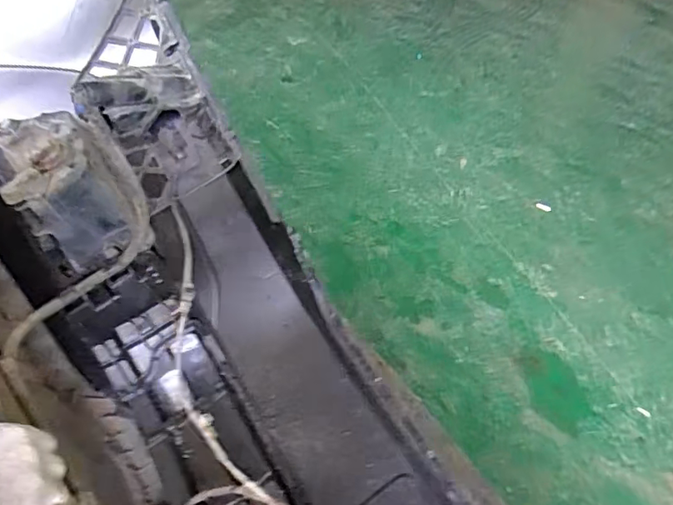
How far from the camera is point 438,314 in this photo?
1.146m

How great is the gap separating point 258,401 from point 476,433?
39.6cm

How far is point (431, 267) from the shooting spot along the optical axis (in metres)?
1.264

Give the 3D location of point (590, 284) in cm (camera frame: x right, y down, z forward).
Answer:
(58.5, 7.0, 131.3)

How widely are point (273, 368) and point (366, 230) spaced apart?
634 mm

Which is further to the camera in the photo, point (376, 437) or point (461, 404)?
point (461, 404)

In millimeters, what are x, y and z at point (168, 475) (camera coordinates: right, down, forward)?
(-217, 285, 694)

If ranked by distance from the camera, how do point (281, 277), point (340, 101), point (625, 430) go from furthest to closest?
1. point (340, 101)
2. point (625, 430)
3. point (281, 277)

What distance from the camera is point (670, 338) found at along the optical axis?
1206 mm

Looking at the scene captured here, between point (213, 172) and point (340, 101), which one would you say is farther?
point (340, 101)

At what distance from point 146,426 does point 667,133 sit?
2.159 meters

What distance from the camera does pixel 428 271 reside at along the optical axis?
1252 millimetres

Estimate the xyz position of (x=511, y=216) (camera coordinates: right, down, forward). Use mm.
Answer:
(475, -103, 1515)

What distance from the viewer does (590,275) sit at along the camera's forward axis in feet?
4.410

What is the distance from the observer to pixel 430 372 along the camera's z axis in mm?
1024

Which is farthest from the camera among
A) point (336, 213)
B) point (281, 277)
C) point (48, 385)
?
point (336, 213)

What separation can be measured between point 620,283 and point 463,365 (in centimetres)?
53.2

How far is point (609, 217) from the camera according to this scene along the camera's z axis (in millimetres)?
1569

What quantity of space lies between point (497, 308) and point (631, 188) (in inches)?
32.49

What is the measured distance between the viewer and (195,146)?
0.802 meters

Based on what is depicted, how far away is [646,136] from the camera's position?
2.060 m

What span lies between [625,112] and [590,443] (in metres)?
1.714

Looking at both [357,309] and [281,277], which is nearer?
[281,277]
